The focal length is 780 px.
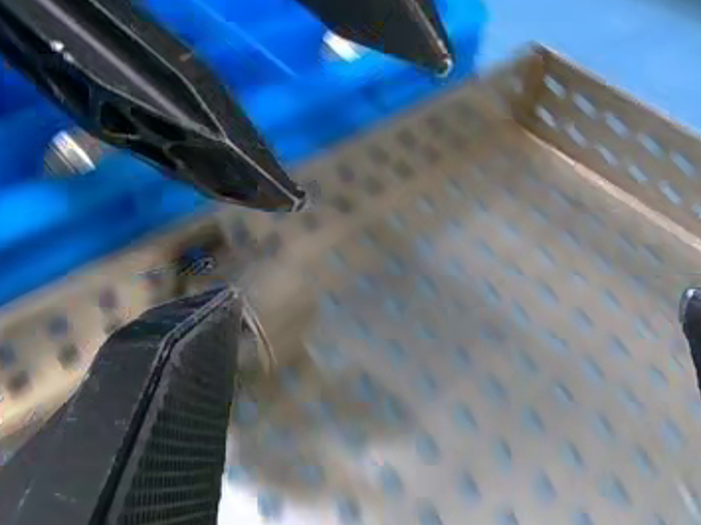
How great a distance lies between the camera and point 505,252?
0.263 meters

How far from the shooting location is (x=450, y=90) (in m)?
0.278

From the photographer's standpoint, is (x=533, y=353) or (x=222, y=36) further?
(x=222, y=36)

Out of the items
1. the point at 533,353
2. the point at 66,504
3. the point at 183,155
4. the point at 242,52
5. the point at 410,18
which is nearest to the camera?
the point at 66,504

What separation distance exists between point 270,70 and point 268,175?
158mm

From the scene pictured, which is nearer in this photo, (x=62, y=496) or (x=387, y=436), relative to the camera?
(x=62, y=496)

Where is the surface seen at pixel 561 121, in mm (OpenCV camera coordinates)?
(82, -54, 296)

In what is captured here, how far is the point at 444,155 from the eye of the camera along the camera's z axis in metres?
0.287

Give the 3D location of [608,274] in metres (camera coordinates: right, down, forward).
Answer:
(0.087, 0.004, 0.259)

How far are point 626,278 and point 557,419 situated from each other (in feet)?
0.213

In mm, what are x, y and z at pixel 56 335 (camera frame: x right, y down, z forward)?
(-76, 19, 204)

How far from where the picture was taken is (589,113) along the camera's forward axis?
28.8 centimetres

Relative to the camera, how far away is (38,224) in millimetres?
196

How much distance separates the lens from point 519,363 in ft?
0.764

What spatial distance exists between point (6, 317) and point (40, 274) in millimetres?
20

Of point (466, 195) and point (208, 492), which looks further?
point (466, 195)

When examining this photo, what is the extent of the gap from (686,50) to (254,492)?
292 millimetres

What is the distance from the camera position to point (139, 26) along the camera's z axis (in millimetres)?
141

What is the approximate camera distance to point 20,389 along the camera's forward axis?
0.203 m

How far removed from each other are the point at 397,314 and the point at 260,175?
109 mm

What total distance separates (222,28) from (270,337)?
0.458ft

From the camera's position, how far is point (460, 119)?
0.937 feet

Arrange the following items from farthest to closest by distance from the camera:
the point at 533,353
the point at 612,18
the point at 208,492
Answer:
1. the point at 612,18
2. the point at 533,353
3. the point at 208,492
